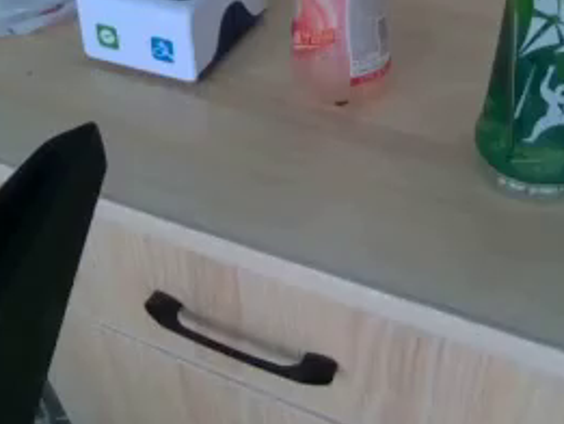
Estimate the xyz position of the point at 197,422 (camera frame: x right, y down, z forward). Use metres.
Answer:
(-0.069, 0.176, 0.609)

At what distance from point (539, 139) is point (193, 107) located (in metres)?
0.228

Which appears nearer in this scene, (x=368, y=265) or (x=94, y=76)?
(x=368, y=265)

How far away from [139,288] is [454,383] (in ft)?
0.705

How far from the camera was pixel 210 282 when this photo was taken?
436 mm

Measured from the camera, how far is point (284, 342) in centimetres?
44.7

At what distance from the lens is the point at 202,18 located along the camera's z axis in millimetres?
471

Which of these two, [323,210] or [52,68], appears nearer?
[323,210]

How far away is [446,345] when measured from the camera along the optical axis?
1.232ft

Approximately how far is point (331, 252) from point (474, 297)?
7.9 cm

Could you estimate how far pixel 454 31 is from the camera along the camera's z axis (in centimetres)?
52.4

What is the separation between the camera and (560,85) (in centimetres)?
34.0

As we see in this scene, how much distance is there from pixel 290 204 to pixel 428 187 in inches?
3.24

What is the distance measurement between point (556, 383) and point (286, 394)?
198 mm

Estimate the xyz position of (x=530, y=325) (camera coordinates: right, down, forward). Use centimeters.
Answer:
(12.4, 5.6, 34.7)

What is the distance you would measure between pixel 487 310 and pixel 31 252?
0.299 meters

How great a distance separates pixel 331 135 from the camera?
45.0 centimetres

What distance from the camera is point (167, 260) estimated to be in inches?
17.37

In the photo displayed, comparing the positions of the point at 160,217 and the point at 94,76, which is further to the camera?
the point at 94,76

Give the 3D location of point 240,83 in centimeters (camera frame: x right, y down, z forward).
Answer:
(-2.8, -9.0, 49.3)

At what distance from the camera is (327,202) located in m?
0.410
